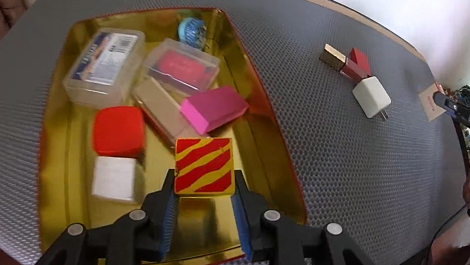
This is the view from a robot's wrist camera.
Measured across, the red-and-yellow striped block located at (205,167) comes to 2.9 cm.
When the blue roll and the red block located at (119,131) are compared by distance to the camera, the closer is the red block.
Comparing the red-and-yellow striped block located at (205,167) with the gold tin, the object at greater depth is the gold tin.
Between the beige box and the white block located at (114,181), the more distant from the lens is the beige box.
